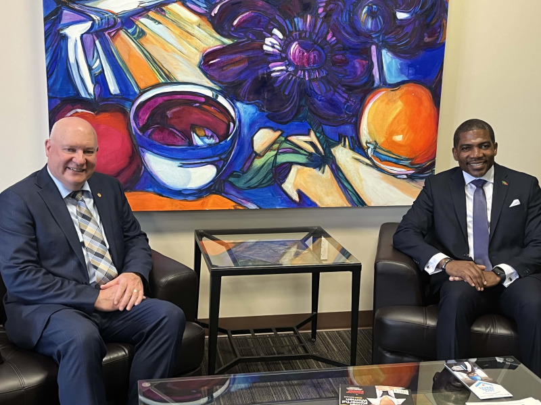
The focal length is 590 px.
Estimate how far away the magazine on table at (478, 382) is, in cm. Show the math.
Opposite edges: (445, 363), (512, 396)
Real span ≈ 29.1 cm
Span in the image = √((512 − 445)² + (396 − 363)²) = 75 px
Depth = focal length × real span ÷ span in the image = 590 × 29.1 ÷ 75 = 228.9 cm
